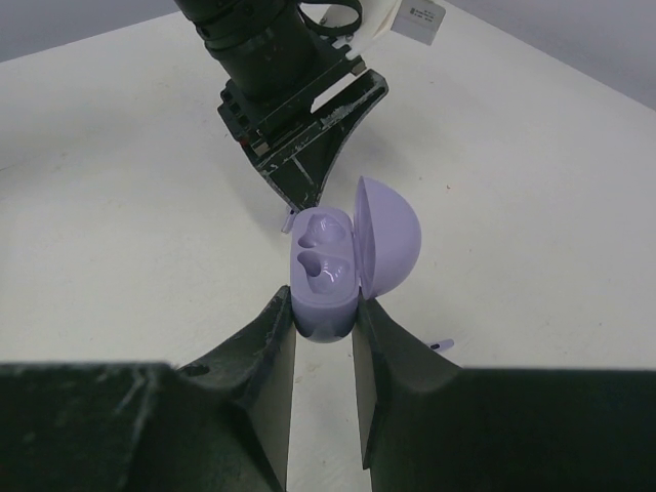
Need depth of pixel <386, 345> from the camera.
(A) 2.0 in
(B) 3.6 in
(B) 3.6 in

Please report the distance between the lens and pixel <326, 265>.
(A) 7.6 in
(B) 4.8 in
(B) 4.8 in

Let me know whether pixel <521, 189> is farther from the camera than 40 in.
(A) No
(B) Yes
(A) No

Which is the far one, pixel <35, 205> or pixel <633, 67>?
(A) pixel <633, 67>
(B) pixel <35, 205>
(A) pixel <633, 67>

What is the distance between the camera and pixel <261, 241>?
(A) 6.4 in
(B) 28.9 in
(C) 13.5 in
(C) 13.5 in

